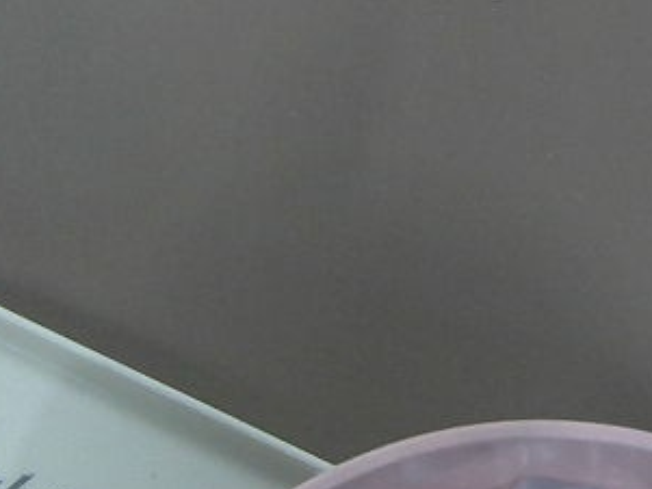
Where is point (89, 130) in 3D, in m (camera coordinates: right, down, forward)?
(-0.078, -0.038, 0.338)

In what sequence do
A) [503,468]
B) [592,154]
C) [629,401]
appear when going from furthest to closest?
[592,154]
[629,401]
[503,468]

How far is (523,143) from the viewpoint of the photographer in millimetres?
327

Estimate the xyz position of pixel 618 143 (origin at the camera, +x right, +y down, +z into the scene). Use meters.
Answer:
(0.096, -0.033, 0.324)

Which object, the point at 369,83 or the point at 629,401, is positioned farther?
the point at 369,83

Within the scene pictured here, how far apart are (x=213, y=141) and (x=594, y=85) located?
5.06 inches

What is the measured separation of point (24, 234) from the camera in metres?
0.330

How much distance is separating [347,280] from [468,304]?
39 mm

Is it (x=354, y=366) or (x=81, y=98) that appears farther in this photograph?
(x=81, y=98)

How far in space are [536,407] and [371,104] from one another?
11.1 centimetres

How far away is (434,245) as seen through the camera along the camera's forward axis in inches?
12.61

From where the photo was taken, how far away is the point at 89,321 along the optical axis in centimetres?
32.1

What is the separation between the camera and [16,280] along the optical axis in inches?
12.86

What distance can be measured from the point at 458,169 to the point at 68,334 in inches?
5.22

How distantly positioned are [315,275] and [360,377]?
3.5 centimetres

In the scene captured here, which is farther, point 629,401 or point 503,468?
point 629,401

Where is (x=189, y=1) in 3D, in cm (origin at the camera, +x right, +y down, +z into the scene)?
(-4.8, -8.5, 34.7)

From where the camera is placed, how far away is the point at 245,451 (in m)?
0.305

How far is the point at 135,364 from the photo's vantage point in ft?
1.041

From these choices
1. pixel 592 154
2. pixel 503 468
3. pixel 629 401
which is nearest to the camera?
pixel 503 468

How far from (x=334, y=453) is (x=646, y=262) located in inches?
4.45

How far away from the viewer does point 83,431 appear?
0.312m

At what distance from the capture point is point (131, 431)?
311 millimetres
